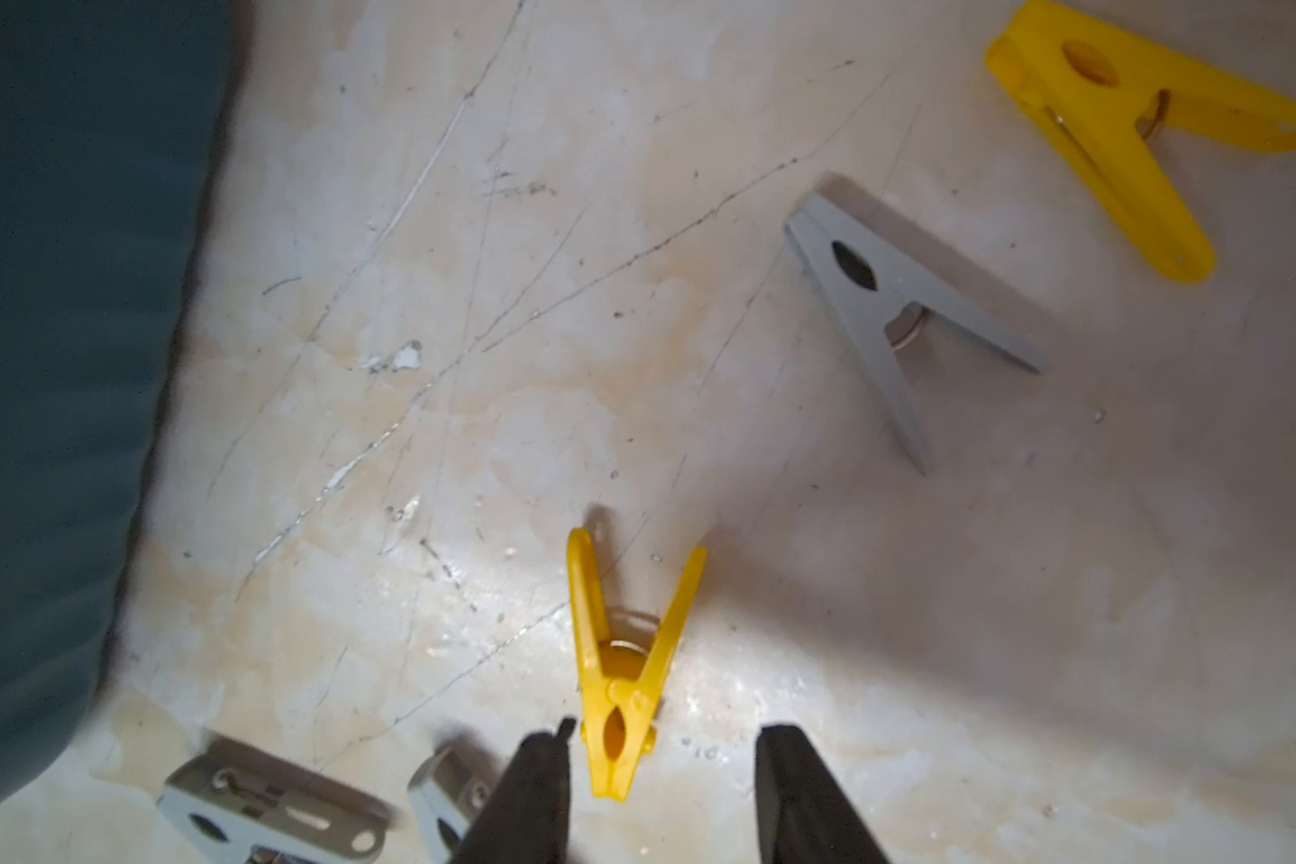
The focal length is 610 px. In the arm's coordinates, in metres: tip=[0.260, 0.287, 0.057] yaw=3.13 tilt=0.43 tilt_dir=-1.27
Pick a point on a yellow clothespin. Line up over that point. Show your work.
Yellow clothespin: pixel (623, 650)
Going straight down, the gripper lands at: (703, 661)
Gap right in the image ≈ -0.017 m
Gap up in the image ≈ 0.003 m
Image right, in the arm's axes = (cos(yaw), sin(yaw)) = (cos(3.13), sin(3.13)) = (-1.000, 0.012)
Image up, in the arm's axes = (-sin(yaw), cos(yaw)) = (-0.012, -1.000)
Move = gap right · image right + gap up · image up = -0.017 · (-1.000, 0.012) + 0.003 · (-0.012, -1.000) = (0.017, -0.003) m
New position = tip + move = (0.260, 0.287) + (0.017, -0.003) = (0.277, 0.284) m
Distance to move = √(0.017² + (-0.003)²) = 0.017 m
Lined up before the move (within 0.02 m)? 0.017 < 0.02, so yes
